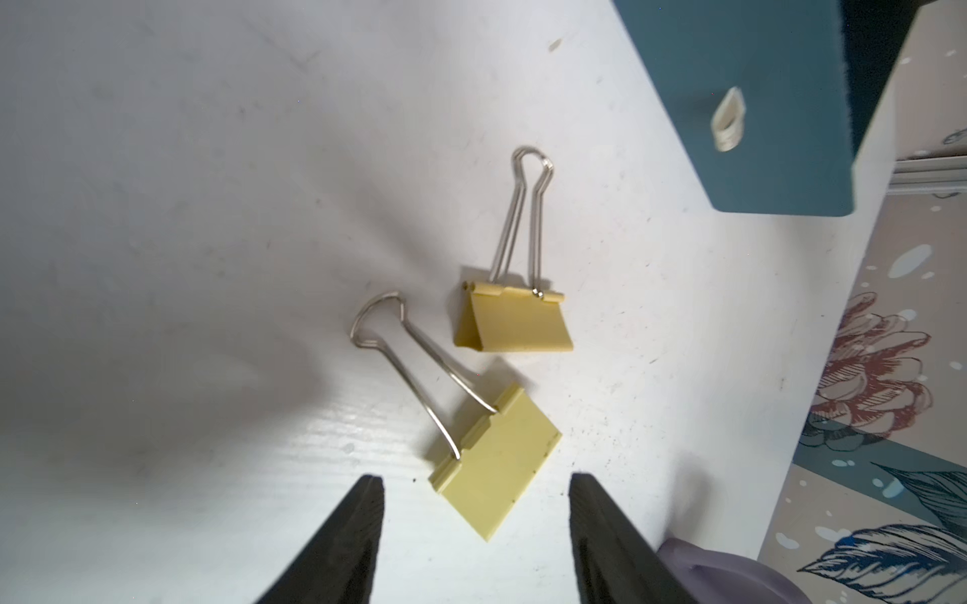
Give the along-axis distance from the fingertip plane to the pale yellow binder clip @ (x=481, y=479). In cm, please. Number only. 2.8
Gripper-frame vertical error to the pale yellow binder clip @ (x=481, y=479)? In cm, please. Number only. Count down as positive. 3.5
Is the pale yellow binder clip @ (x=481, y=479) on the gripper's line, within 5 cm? yes
